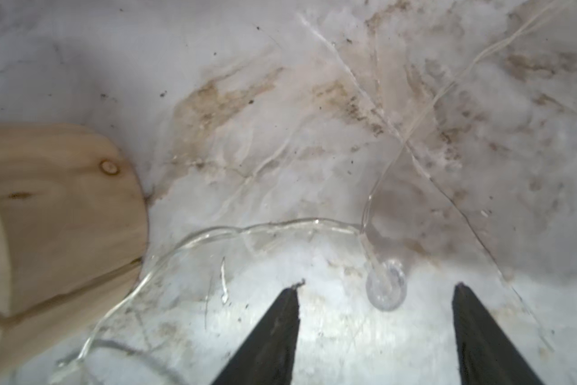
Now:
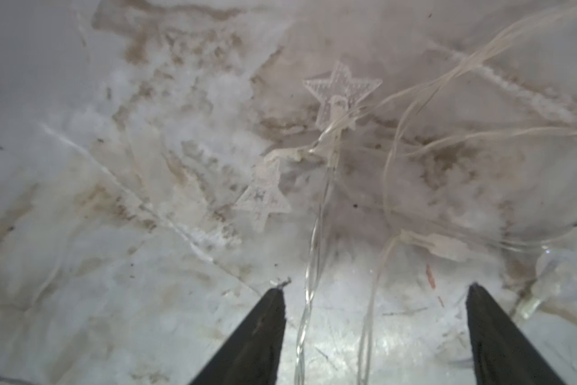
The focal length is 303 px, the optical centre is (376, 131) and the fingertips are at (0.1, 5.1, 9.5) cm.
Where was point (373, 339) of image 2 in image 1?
[572, 295]
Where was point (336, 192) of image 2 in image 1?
[569, 143]
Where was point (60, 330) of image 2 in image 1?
[273, 203]
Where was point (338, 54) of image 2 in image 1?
out of view
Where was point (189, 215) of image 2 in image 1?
[416, 129]
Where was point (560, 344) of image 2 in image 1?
out of view
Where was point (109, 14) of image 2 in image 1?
out of view
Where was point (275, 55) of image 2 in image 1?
out of view
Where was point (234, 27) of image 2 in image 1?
out of view
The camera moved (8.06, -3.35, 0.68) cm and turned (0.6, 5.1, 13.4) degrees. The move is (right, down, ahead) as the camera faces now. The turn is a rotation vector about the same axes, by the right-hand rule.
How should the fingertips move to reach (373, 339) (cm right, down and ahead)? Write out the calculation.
Same point in image 1: (572, 295)
Lens distortion: small
With the camera's turn undone = (572, 295) rotated by (-0.6, -5.1, -13.4) degrees = (567, 245)
Parallax in x = 567 - 373 = 194 px
Pixels from centre = 567 - 376 = 191 px
Depth = (focal length * move right - pixels from centre * move ahead) / parallax = (303 * 8.06 - 191 * 0.68) / 194 = (2442.18 - 129.88) / 194 = 2312.3 / 194 = 11.9 cm
Right of the camera: about -0.1 cm
Down from the camera: about 7.6 cm
From the fingertips = (right, down, depth) - fingertips = (-0.1, 7.6, 11.9) - (0.1, 5.1, 9.5) = (-0.2, 2.5, 2.4) cm
Would closing now pinch that exact spot? no
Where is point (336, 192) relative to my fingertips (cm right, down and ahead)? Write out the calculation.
Same point in image 1: (569, 143)
Lens distortion: small
With the camera's turn undone = (569, 143) rotated by (-0.6, -5.1, -13.4) degrees = (531, 106)
Parallax in x = 531 - 336 = 195 px
Pixels from centre = 531 - 376 = 155 px
Depth = (focal length * move right - pixels from centre * move ahead) / parallax = (303 * 8.06 - 155 * 0.68) / 195 = (2442.18 - 105.4) / 195 = 2336.78 / 195 = 12.0 cm
Right of the camera: about -1.6 cm
Down from the camera: about 2.2 cm
From the fingertips = (right, down, depth) - fingertips = (-1.6, 2.2, 12.0) - (0.1, 5.1, 9.5) = (-1.7, -2.9, 2.5) cm
Would closing now pinch that exact spot? no
